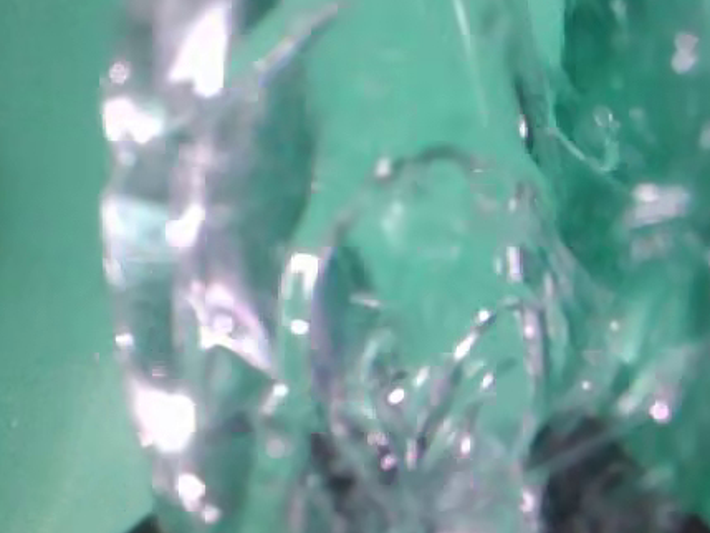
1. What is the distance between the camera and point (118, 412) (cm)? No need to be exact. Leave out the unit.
22
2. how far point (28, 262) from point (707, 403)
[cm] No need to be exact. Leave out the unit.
32
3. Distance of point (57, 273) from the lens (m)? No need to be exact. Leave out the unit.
0.20
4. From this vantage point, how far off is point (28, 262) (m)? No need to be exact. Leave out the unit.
0.19
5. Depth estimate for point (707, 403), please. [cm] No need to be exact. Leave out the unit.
38
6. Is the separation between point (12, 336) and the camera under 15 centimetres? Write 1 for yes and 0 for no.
0
